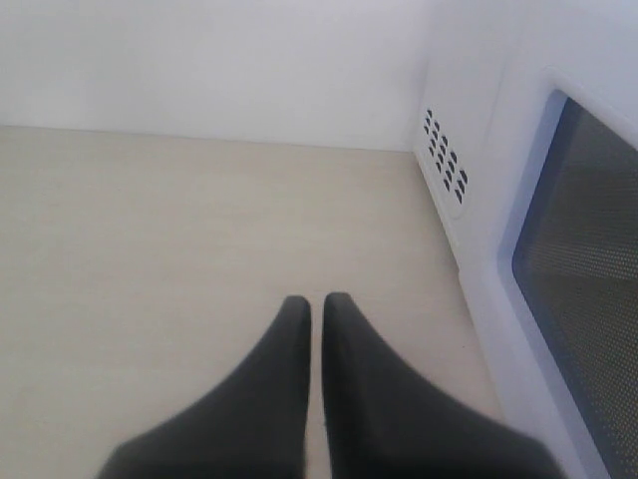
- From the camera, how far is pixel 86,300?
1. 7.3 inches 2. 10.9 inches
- 2
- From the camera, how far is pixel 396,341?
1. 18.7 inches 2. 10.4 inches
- 2
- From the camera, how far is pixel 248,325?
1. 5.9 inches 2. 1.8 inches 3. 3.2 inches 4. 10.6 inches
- 4
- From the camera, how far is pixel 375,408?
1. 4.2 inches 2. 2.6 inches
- 2
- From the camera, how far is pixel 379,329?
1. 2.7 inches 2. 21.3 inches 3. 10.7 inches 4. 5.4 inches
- 3
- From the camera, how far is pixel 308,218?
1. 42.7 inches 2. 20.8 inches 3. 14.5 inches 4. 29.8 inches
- 3
